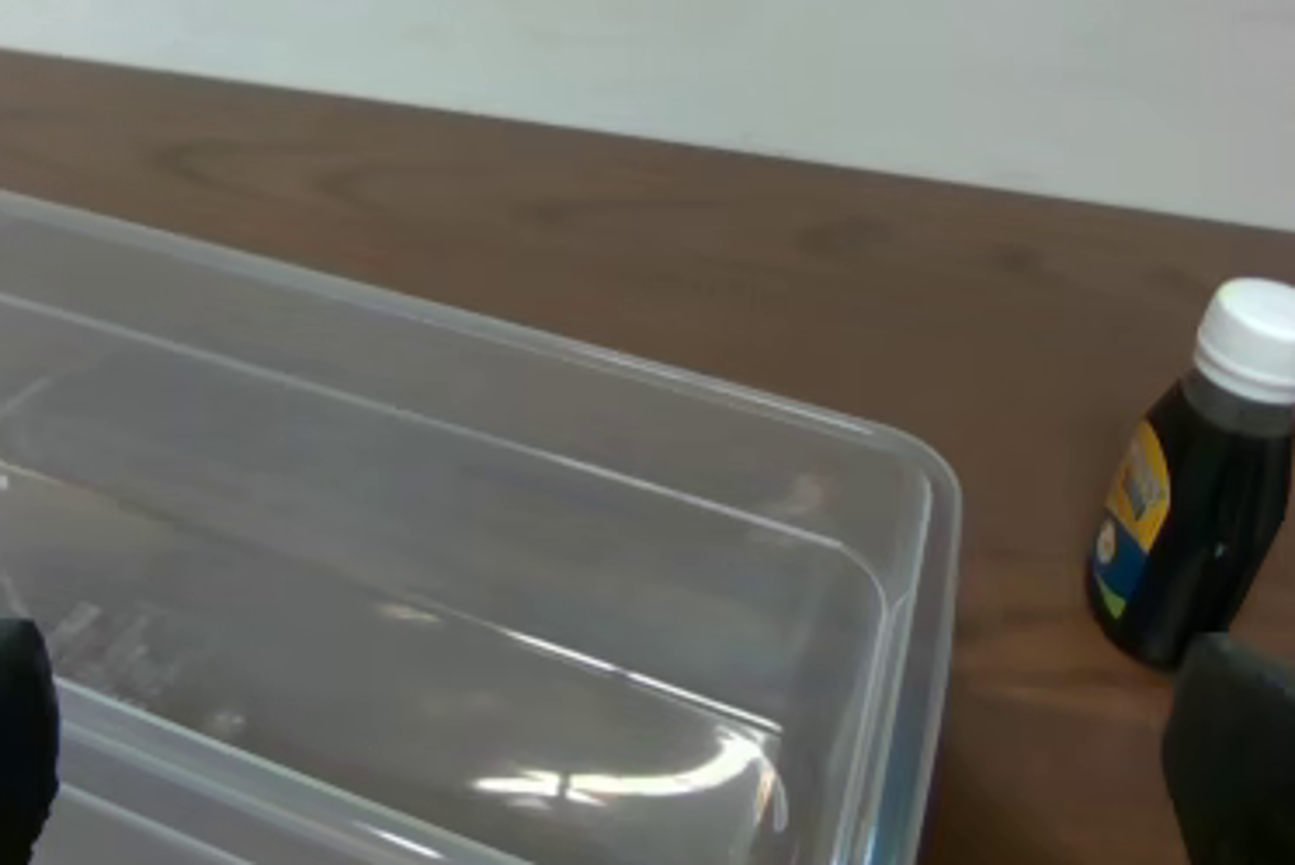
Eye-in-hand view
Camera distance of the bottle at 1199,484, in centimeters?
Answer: 29.4 centimeters from the camera.
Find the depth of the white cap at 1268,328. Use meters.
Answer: I'd estimate 0.276 meters.
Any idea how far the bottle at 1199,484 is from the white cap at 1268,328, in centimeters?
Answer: About 4.6 centimeters apart.
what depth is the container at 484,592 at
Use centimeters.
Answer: About 31.2 centimeters.
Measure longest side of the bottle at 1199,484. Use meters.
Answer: It measures roughly 0.111 meters.
